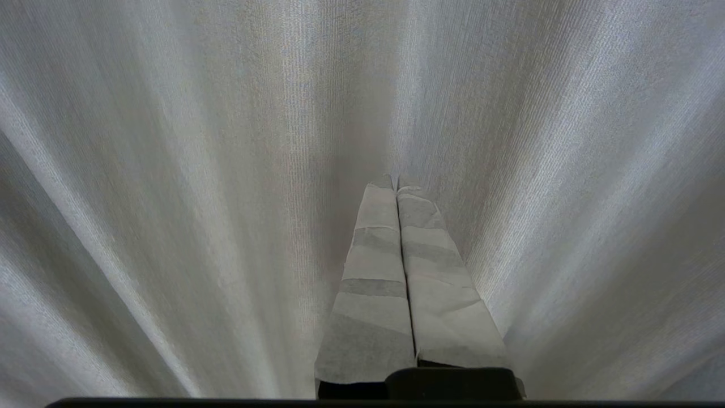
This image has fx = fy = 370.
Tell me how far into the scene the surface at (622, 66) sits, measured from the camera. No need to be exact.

The depth is 13 inches.

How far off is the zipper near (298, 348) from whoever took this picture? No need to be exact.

I can't tell, because I don't see any zipper.

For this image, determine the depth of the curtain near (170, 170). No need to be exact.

The camera is 16 inches from the curtain near (170, 170).

